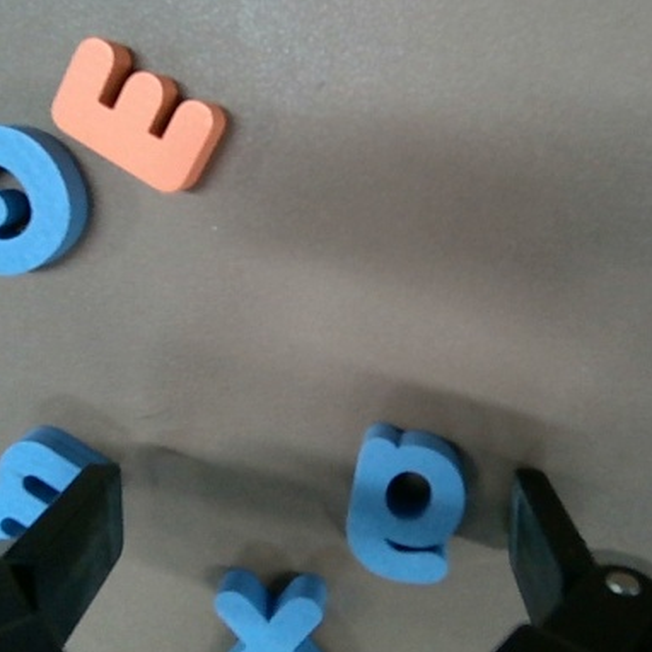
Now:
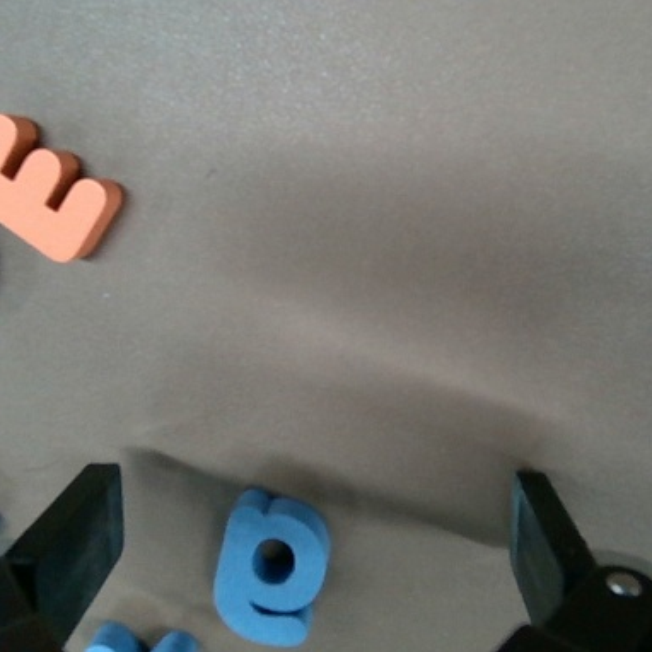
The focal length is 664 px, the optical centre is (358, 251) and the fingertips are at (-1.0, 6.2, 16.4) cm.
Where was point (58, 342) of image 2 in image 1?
[166, 281]
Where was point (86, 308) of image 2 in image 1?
[193, 243]
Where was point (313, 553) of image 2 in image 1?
[450, 484]
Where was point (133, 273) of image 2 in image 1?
[241, 202]
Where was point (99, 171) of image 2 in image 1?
[199, 95]
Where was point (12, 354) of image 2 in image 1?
[119, 297]
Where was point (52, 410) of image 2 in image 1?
[163, 354]
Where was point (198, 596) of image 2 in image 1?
[326, 537]
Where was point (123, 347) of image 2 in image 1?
[234, 282]
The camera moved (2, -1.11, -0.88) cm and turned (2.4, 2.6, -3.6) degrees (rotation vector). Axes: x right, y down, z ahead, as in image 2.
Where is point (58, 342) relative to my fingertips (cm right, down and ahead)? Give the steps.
In image 1: (166, 281)
Lens distortion: small
With the camera's turn undone = (166, 281) rotated by (-2.4, -2.6, 3.6) degrees = (130, 296)
Shift in x = 130 - 58 = 72 px
Pixels from centre = 130 - 358 = -228 px
Depth = (focal length * move right - pixels from centre * move ahead) / shift = (664 * 2 - (-228) * (-0.88)) / 72 = (1328 - 200.64) / 72 = 1127.36 / 72 = 15.7 cm
Right of the camera = (x - centre x) * depth / focal length = (58 - 358) * 15.7 / 664 = -7.1 cm
Down from the camera = (y - centre y) * depth / focal length = (342 - 251) * 15.7 / 664 = 2.2 cm
From the fingertips = (right, down, depth) - fingertips = (-7.1, 2.2, 15.7) - (-1.0, 6.2, 16.4) = (-6.1, -4.0, -0.7) cm
Between the fingers? no
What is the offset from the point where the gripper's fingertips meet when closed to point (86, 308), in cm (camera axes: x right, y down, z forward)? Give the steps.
In image 1: (193, 243)
Lens distortion: small
With the camera's turn undone = (193, 243) rotated by (-2.4, -2.6, 3.6) degrees = (161, 259)
Shift in x = 161 - 86 = 75 px
Pixels from centre = 161 - 358 = -197 px
Depth = (focal length * move right - pixels from centre * move ahead) / shift = (664 * 2 - (-197) * (-0.88)) / 75 = (1328 - 173.36) / 75 = 1154.64 / 75 = 15.4 cm
Right of the camera = (x - centre x) * depth / focal length = (86 - 358) * 15.4 / 664 = -6.3 cm
Down from the camera = (y - centre y) * depth / focal length = (308 - 251) * 15.4 / 664 = 1.3 cm
From the fingertips = (right, down, depth) - fingertips = (-6.3, 1.3, 15.4) - (-1.0, 6.2, 16.4) = (-5.3, -4.9, -1.0) cm
Between the fingers? no
